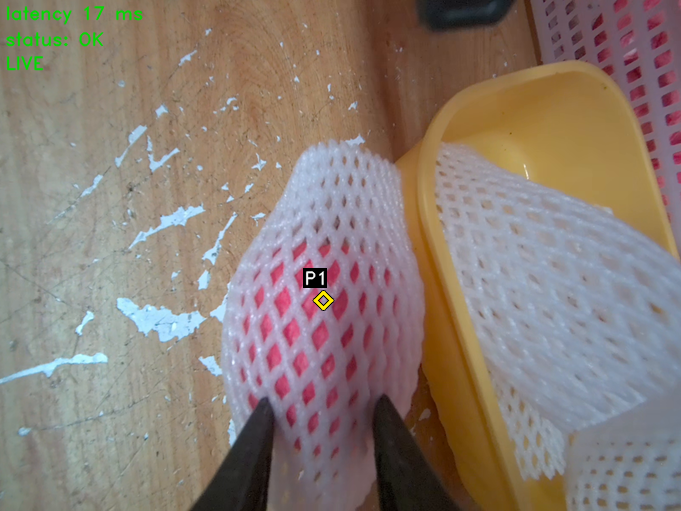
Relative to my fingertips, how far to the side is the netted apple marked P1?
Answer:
0.001 m to the left
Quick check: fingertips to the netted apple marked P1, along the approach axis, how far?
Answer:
0.007 m
